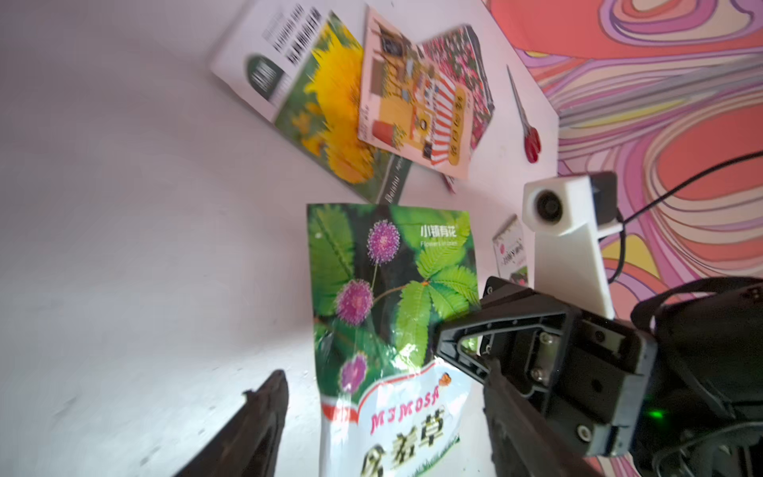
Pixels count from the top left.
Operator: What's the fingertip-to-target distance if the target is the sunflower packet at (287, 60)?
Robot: About 20.6 centimeters
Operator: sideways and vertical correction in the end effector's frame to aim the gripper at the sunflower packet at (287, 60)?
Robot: 6.9 centimeters to the left, 10.6 centimeters up
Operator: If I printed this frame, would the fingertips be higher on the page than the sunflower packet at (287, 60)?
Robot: No
